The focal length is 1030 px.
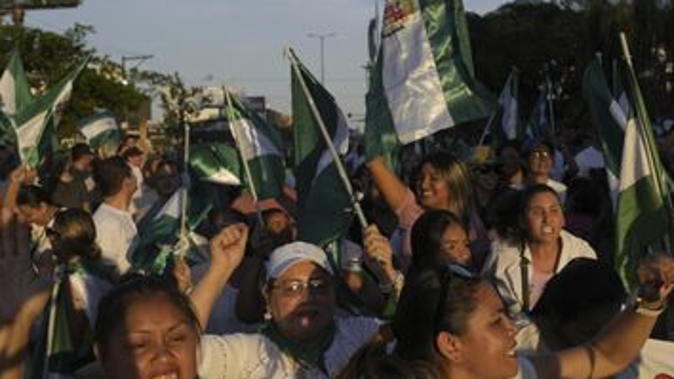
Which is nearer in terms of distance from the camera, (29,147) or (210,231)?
(210,231)

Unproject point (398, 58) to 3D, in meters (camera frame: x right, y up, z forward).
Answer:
(0.37, 0.78, 6.10)

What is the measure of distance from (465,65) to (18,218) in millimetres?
4161

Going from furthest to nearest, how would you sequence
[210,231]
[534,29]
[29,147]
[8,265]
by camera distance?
[534,29], [29,147], [210,231], [8,265]

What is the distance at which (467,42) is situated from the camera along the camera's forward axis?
20.3ft

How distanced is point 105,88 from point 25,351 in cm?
4043

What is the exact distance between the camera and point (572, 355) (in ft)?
10.6

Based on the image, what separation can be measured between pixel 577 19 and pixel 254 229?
35190mm

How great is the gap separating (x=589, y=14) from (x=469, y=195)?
2892 cm

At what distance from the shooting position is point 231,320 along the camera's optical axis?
4848mm

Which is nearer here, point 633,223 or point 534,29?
point 633,223

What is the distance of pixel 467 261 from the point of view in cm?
448

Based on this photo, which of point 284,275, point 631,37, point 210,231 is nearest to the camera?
point 284,275

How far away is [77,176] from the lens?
10394 millimetres

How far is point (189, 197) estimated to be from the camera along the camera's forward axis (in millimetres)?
7388

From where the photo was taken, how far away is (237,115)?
6.81m

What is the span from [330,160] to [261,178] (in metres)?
1.20

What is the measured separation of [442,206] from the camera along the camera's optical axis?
5147 mm

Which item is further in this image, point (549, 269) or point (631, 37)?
point (631, 37)

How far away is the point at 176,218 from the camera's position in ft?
20.8

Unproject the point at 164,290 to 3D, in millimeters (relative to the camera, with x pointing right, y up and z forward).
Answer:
(-480, -281, 2879)

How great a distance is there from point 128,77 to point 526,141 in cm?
3412

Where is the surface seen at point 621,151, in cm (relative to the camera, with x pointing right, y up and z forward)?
(146, 20, 526)
